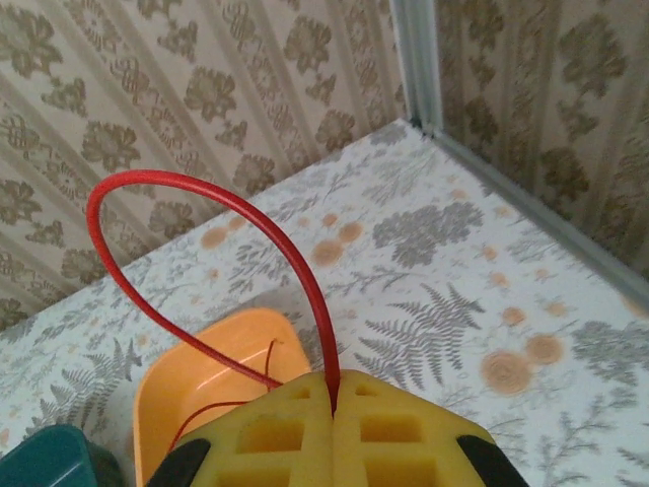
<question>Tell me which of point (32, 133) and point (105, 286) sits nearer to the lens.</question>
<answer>Point (32, 133)</answer>
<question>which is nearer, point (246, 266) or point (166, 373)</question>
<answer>Point (166, 373)</answer>
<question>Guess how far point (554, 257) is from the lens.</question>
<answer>About 404 mm</answer>
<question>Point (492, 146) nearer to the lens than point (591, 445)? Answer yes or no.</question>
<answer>No</answer>
